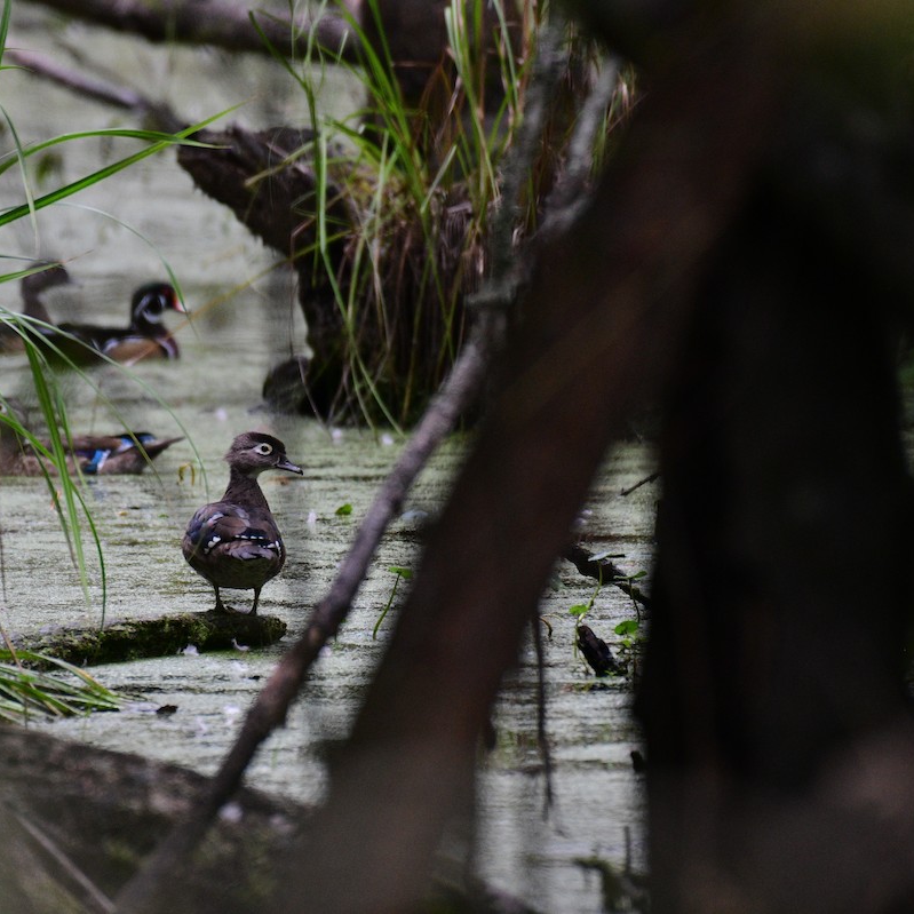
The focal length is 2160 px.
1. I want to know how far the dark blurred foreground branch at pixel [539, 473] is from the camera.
1909 millimetres
